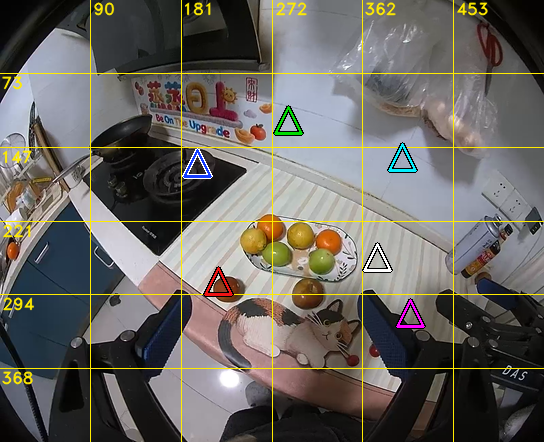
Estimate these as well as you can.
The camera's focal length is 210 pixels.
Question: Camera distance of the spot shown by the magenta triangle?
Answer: approximately 41.7 cm

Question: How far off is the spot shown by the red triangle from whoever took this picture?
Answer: approximately 40.2 cm

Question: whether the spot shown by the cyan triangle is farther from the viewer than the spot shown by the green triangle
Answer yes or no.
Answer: no

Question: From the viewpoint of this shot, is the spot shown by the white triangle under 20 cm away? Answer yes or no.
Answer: no

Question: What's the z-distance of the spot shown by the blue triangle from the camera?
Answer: approximately 65.2 cm

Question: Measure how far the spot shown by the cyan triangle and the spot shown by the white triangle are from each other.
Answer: approximately 28.0 cm

